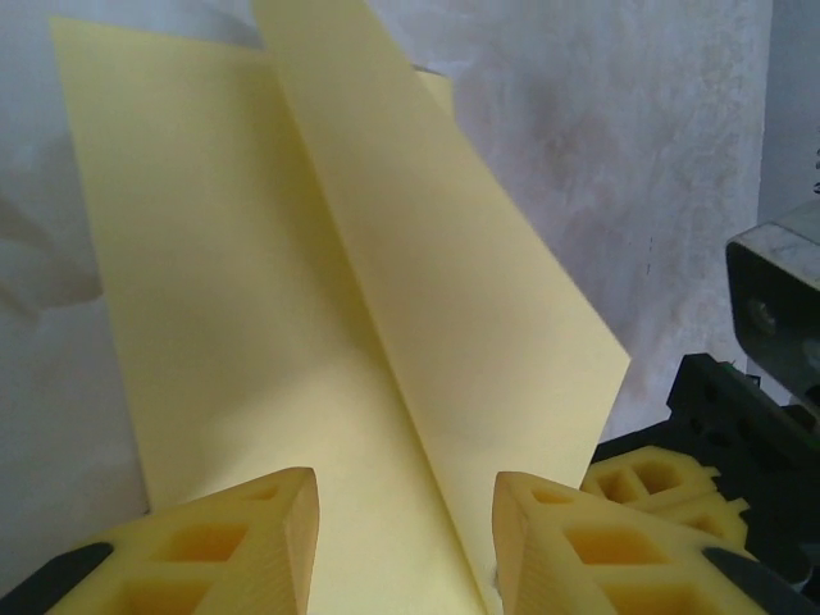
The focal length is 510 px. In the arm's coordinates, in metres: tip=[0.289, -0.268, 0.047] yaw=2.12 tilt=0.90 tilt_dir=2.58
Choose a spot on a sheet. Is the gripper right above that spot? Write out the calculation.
Sheet: at (333, 333)
Where the gripper would land: (298, 451)
Offset right in the picture: about 0.010 m
Offset up in the picture: about 0.026 m
Picture right, in the arm's axes = (cos(yaw), sin(yaw)) = (cos(2.12), sin(2.12)) = (-0.522, 0.853)
Picture up, in the arm's axes = (-sin(yaw), cos(yaw)) = (-0.853, -0.522)
Move = offset right * picture right + offset up * picture up = 0.010 * (-0.522, 0.853) + 0.026 * (-0.853, -0.522) = (-0.027, -0.005) m
Target = tip + move = (0.289, -0.268) + (-0.027, -0.005) = (0.262, -0.273) m
Length of the move = sqrt((-0.027)^2 + (-0.005)^2) = 0.027 m
Lined up (within 0.02 m)? 0.027 >= 0.02, so no
